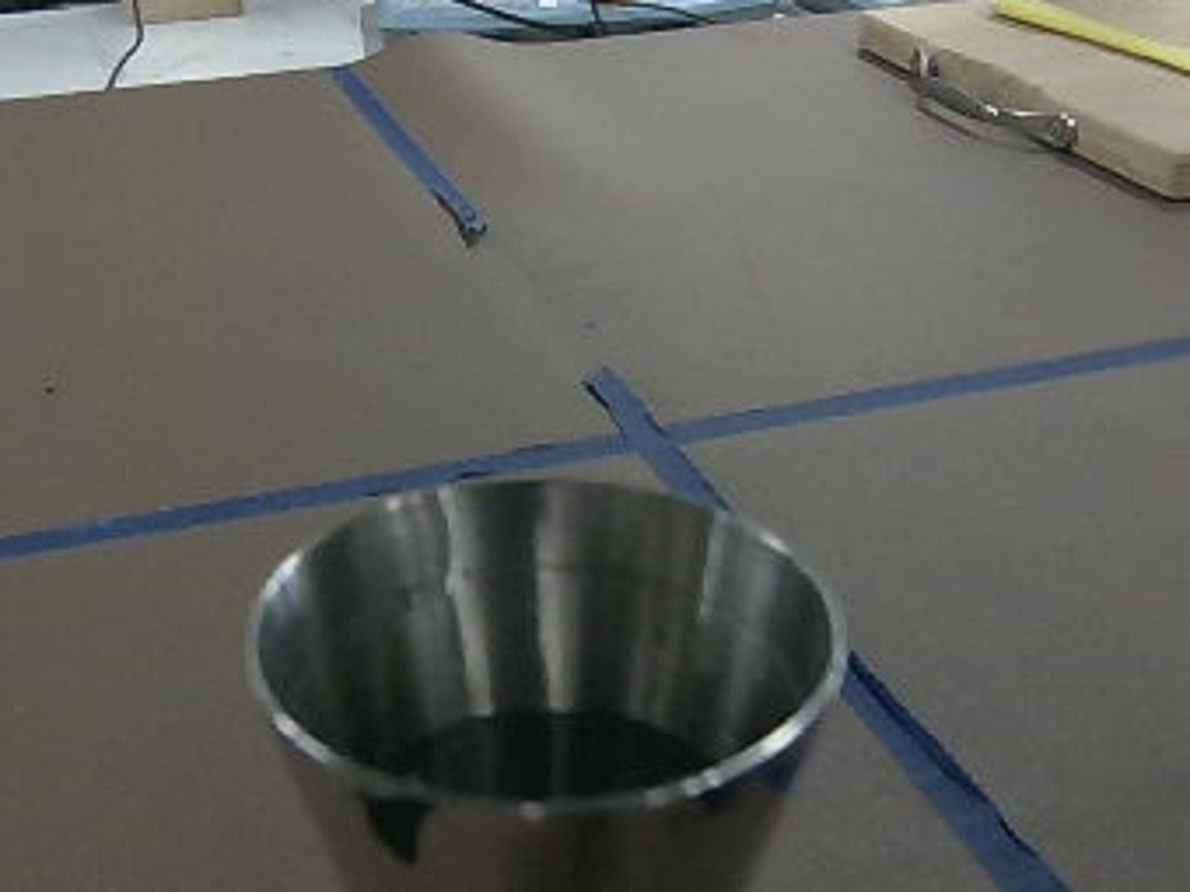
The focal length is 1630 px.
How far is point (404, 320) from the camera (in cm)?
49.1
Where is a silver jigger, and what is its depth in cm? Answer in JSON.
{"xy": [540, 690], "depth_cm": 15.0}
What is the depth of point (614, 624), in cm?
14.9
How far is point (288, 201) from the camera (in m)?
0.593
